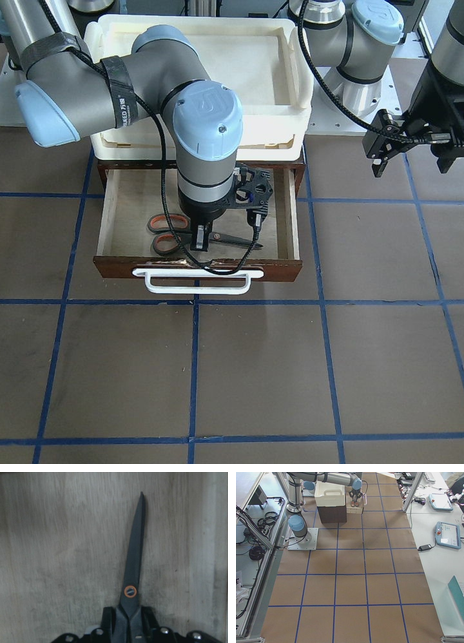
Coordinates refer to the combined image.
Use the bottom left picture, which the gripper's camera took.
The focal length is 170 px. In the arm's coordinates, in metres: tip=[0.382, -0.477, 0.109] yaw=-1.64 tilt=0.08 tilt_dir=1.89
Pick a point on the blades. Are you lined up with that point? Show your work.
Blades: at (135, 558)
Going straight down, the gripper lands at: (126, 617)
Gap right in the picture ~ 0.008 m
Gap up in the picture ~ 0.061 m
Picture right, in the arm's axes = (cos(yaw), sin(yaw)) = (cos(-1.64), sin(-1.64)) = (-0.069, -0.998)
Picture up, in the arm's axes = (-sin(yaw), cos(yaw)) = (0.998, -0.069)
Move = gap right * picture right + gap up * picture up = 0.008 * (-0.069, -0.998) + 0.061 * (0.998, -0.069) = (0.060, -0.012) m
New position = tip + move = (0.382, -0.477) + (0.060, -0.012) = (0.442, -0.489) m
Distance to move = sqrt(0.060**2 + (-0.012)**2) = 0.061 m
Lined up (within 0.02 m)? 0.061 >= 0.02, so no
